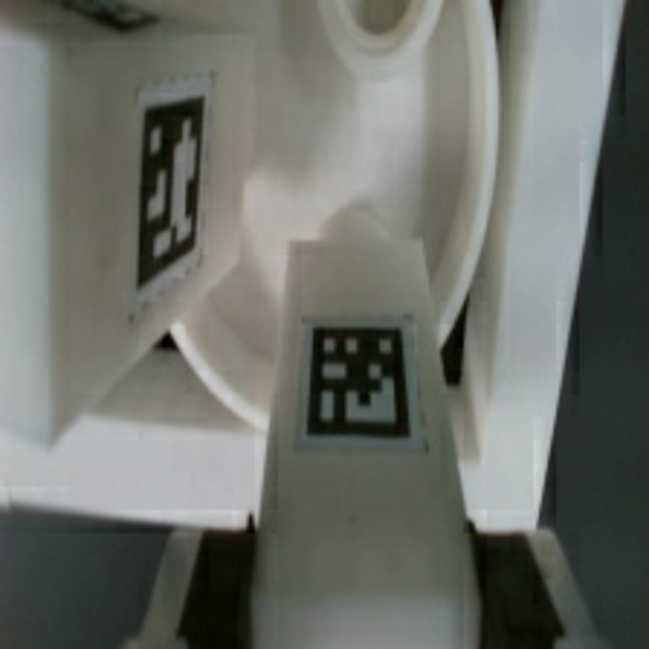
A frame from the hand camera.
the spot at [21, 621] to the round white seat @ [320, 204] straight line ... 6.8 inches
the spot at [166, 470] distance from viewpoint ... 5.8 inches
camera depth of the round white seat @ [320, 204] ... 5.9 inches
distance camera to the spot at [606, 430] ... 6.7 inches
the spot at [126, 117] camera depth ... 3.3 inches
